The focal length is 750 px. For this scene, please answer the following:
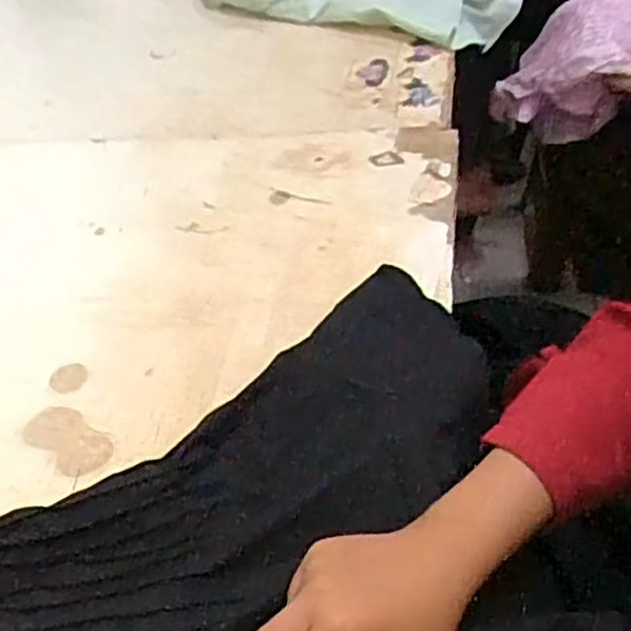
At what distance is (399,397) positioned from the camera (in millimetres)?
463

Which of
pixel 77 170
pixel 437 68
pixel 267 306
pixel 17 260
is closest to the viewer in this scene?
pixel 267 306

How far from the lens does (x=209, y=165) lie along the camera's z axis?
0.717 meters

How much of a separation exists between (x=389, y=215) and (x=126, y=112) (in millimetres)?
347

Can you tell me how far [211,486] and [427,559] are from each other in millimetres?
131

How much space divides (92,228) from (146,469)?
30.3 centimetres

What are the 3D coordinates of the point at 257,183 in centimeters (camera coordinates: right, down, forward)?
(-5.2, -11.6, 68.9)

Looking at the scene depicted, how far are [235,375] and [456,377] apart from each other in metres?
0.151

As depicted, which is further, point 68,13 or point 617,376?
point 68,13

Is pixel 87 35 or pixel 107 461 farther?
pixel 87 35

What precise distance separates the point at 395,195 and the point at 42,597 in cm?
42.5

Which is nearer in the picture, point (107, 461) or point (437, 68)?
point (107, 461)

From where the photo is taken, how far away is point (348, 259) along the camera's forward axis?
59.1 cm

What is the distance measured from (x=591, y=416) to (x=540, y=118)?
0.744 m

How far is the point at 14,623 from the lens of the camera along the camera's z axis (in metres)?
0.364

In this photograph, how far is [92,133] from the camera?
0.799 meters

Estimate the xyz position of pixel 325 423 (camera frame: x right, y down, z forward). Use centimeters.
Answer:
(0.6, 6.5, 44.2)

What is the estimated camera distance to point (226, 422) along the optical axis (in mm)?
440

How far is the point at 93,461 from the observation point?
465 mm

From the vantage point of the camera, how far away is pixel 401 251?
58.0 cm

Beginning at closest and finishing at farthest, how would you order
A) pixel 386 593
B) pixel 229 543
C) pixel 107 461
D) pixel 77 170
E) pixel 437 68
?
1. pixel 386 593
2. pixel 229 543
3. pixel 107 461
4. pixel 77 170
5. pixel 437 68

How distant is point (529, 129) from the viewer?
3.541 ft

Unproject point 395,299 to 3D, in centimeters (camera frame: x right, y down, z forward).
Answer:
(5.5, -1.0, 52.1)
